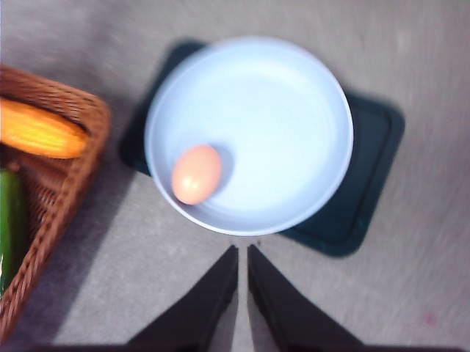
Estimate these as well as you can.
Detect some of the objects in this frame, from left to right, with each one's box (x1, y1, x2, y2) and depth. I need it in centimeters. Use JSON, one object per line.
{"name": "brown wicker basket", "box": [0, 65, 109, 342], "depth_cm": 35.5}
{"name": "green cucumber", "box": [0, 169, 29, 297], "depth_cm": 31.6}
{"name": "yellow corn cob", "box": [0, 98, 87, 158], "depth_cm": 32.4}
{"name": "black tray", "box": [120, 40, 405, 257], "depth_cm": 31.3}
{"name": "light blue plate", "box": [145, 37, 352, 235], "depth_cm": 34.5}
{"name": "brown egg", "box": [172, 144, 222, 205], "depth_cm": 30.2}

